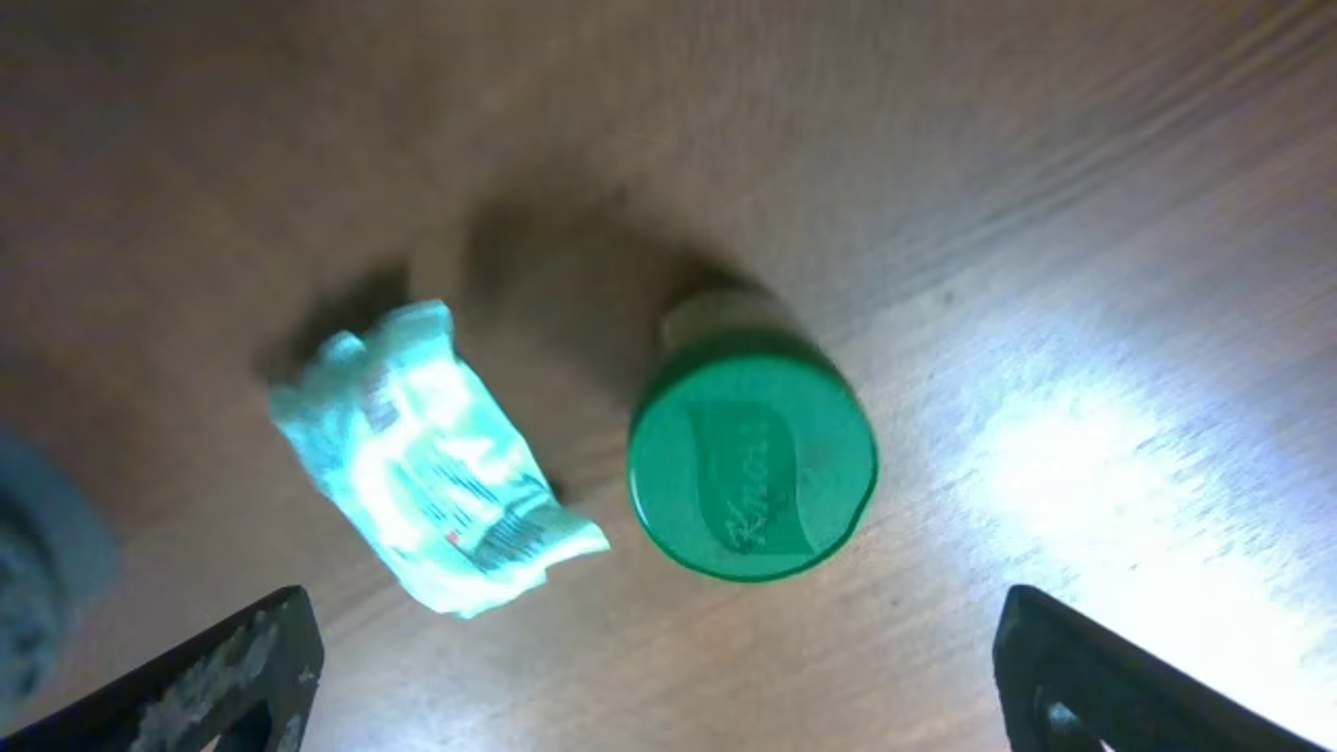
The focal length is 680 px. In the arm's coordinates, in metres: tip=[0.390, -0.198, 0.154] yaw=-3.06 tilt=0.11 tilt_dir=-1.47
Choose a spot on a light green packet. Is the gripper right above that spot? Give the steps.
Light green packet: pixel (410, 448)
Spot straight below the gripper: (664, 413)
Gap right in the picture ≈ -0.086 m
Gap up in the picture ≈ -0.033 m
Picture right, in the arm's axes = (cos(yaw), sin(yaw)) = (cos(-3.06), sin(-3.06)) = (-0.997, -0.082)
Picture up, in the arm's axes = (-sin(yaw), cos(yaw)) = (0.082, -0.997)
Move = gap right × picture right + gap up × picture up = -0.086 × (-0.997, -0.082) + (-0.033) × (0.082, -0.997) = (0.083, 0.040) m
Goal = tip + move = (0.390, -0.198) + (0.083, 0.040) = (0.473, -0.158) m
Length of the move = √(0.083² + 0.040²) = 0.092 m
Lined up (within 0.02 m)? 0.092 ≥ 0.02, so no
